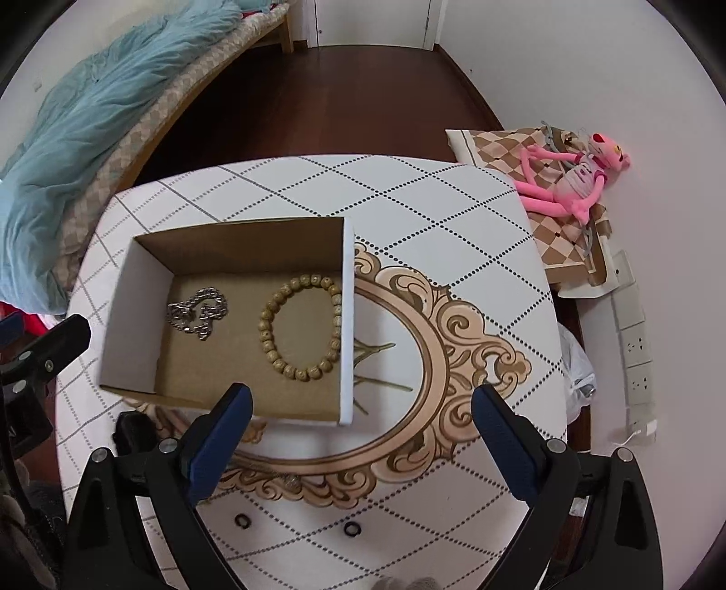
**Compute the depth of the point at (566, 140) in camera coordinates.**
51.1 centimetres.

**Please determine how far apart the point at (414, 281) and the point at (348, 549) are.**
22.9 centimetres.

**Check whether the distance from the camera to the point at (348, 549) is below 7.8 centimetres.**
No.

